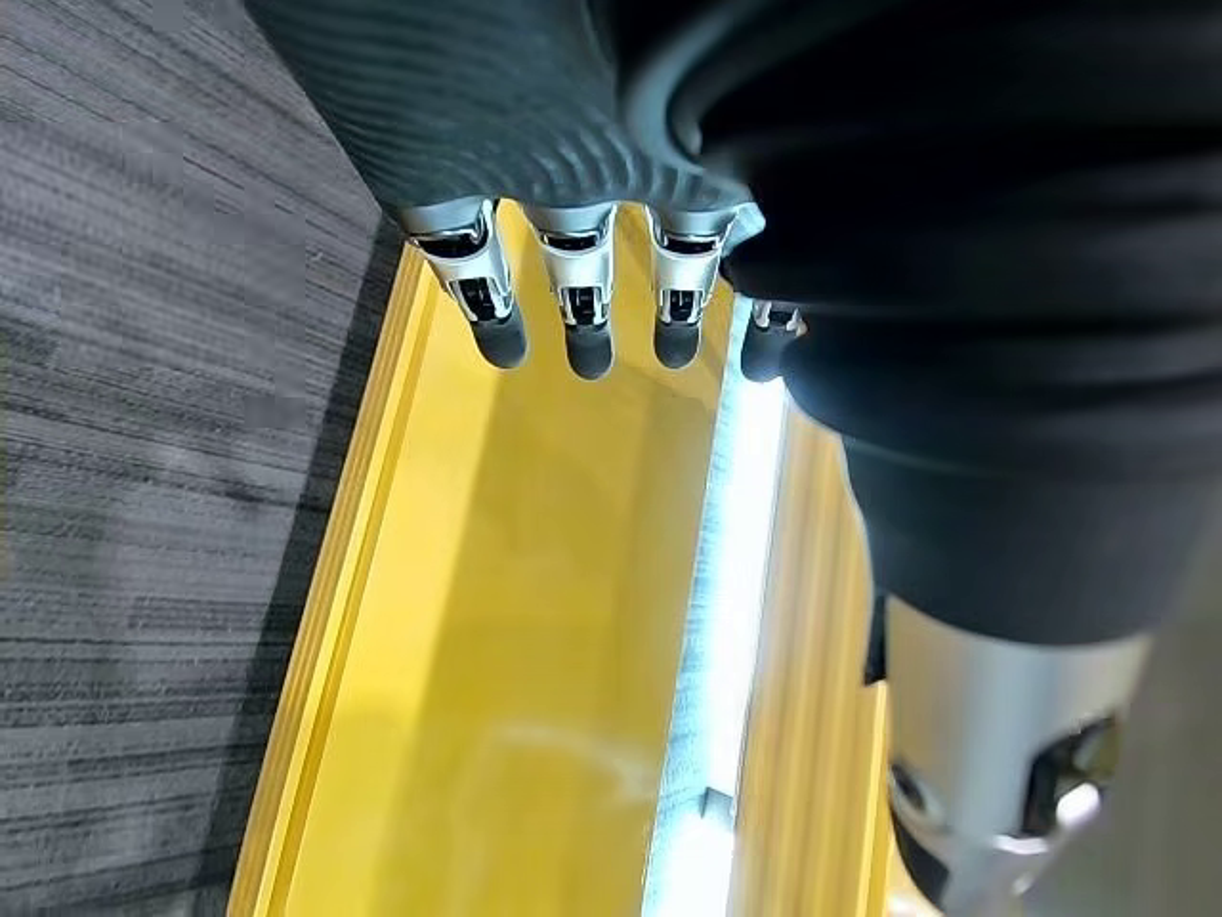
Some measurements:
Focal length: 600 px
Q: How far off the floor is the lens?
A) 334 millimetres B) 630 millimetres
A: B)
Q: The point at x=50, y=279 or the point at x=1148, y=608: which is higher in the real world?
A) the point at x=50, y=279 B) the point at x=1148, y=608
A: B)
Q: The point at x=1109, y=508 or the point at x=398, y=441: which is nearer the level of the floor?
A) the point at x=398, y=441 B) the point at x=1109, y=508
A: A)
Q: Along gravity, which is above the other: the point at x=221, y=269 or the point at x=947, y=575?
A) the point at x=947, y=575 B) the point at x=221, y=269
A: A)
